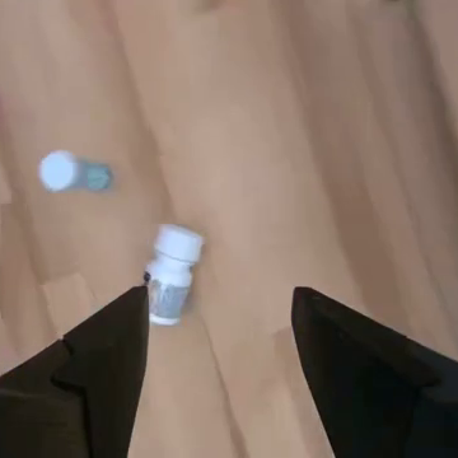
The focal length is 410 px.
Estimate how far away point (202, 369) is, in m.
0.322
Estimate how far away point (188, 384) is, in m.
0.326
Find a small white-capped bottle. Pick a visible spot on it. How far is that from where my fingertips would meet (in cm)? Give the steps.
Where the fingertips would meet: pixel (224, 303), depth ≈ 10.9 cm
Small white-capped bottle: pixel (180, 243), depth ≈ 28.8 cm
Ahead = object depth − fingertip depth = 28.8 − 10.9 = 17.9 cm
Right of the fingertips ≈ -1.4 cm
Down from the fingertips ≈ -1.1 cm
Total distance = √(ahead² + right² + down²) = √(17.9² + (-1.4)² + (-1.1)²) = 18.0 cm
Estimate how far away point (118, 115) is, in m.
0.331
